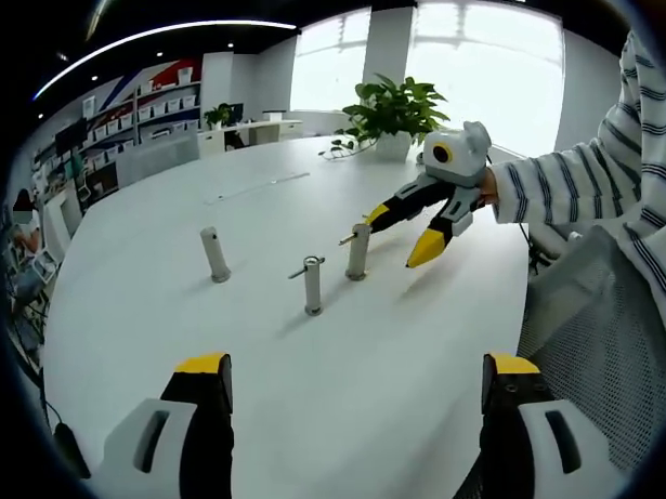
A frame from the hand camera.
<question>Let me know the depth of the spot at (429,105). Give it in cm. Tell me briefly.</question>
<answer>From where the picture was taken, the spot at (429,105) is about 67.1 cm away.</answer>
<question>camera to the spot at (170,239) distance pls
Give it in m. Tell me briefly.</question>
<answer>The z-distance from the camera to the spot at (170,239) is 0.324 m.</answer>
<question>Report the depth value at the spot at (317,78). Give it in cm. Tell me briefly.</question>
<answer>In camera coordinates, the spot at (317,78) has a depth of 303.6 cm.</answer>
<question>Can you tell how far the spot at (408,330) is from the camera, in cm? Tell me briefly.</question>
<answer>The spot at (408,330) has a depth from the camera of 20.6 cm.</answer>
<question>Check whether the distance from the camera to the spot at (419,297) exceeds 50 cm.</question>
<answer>no</answer>
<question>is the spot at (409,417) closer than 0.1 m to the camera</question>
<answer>no</answer>
